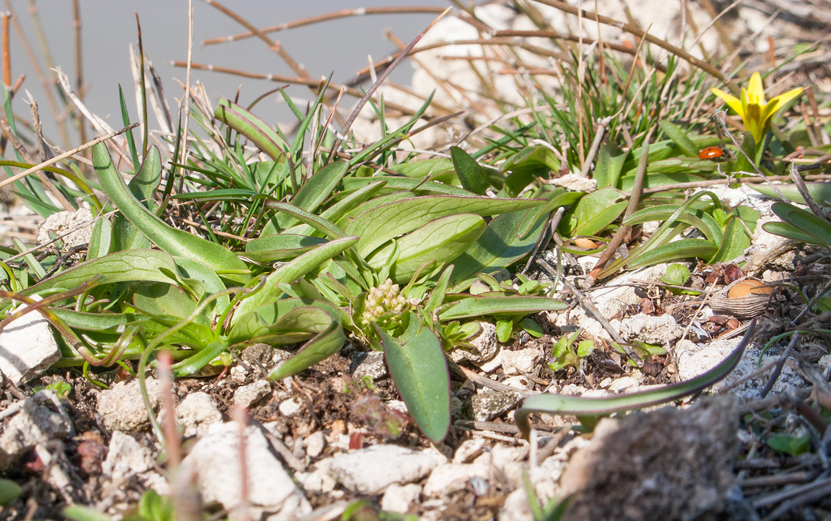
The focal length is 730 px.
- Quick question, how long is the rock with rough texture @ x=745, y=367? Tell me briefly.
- Approximately 1.3 inches.
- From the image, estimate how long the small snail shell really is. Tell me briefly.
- Maybe 0.7 inches.
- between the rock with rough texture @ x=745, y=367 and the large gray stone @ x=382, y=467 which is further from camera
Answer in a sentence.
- It's the rock with rough texture.
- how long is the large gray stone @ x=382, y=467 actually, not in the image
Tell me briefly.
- Maybe 0.9 inches.
